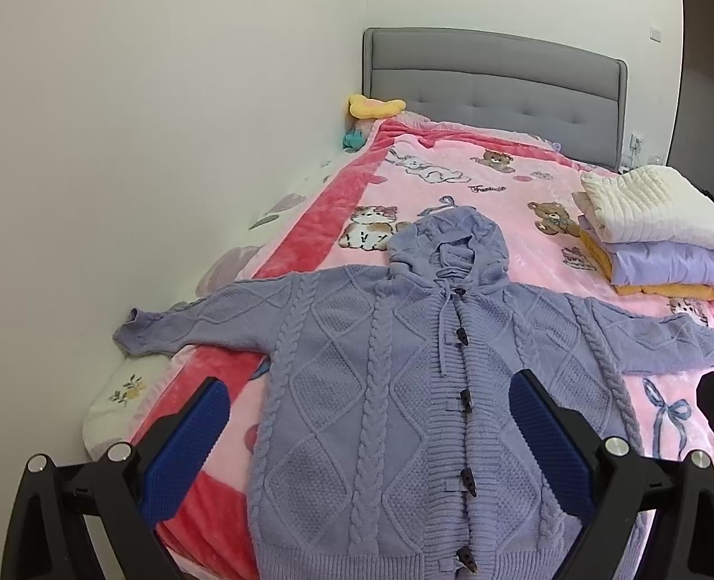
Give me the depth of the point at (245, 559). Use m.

Around 0.296m.

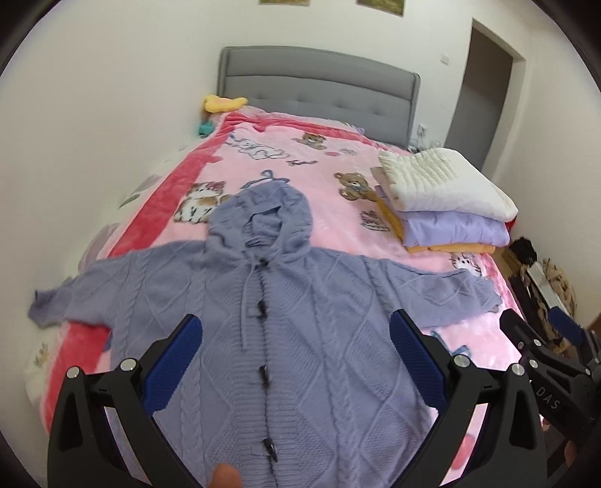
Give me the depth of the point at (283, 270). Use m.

Around 0.477m.

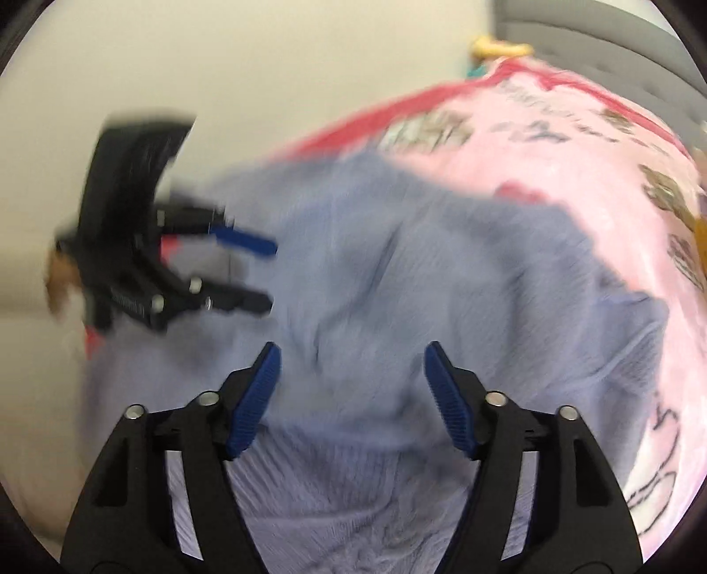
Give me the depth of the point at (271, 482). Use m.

Around 0.131m.

